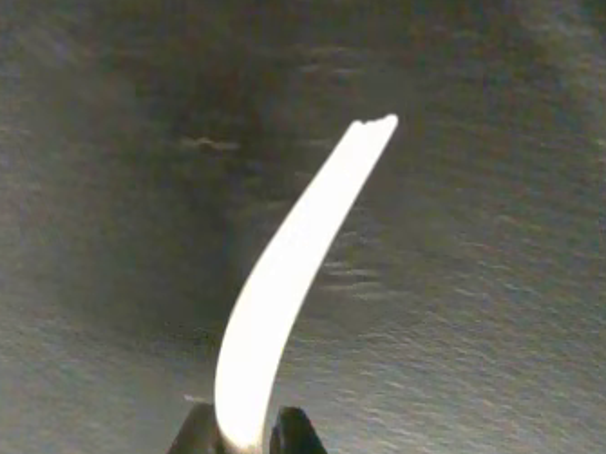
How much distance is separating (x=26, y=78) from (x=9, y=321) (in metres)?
0.043

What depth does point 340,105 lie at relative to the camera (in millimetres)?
107

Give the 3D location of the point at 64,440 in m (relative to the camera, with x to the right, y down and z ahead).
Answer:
(-0.044, 0.040, 0.105)

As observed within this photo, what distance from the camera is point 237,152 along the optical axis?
0.105 metres

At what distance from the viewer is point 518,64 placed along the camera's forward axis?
0.112 meters

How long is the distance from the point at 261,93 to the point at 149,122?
0.067 ft

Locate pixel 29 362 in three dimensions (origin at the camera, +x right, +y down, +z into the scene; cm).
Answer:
(-5.0, 2.5, 10.2)

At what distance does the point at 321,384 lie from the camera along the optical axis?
0.371 ft

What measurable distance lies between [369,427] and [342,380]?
0.44 inches

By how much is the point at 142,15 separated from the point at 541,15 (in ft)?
0.237

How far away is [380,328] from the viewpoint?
11.4 centimetres

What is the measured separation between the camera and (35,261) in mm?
100

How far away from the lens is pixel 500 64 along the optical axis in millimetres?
111

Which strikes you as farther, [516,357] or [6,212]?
[516,357]

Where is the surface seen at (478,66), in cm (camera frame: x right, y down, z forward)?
(3.2, -3.0, 11.1)

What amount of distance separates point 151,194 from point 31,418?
4.7 cm

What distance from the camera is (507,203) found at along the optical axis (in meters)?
0.115

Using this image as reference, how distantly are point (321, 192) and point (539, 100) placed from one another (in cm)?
4.5

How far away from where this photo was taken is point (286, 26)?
10.4cm
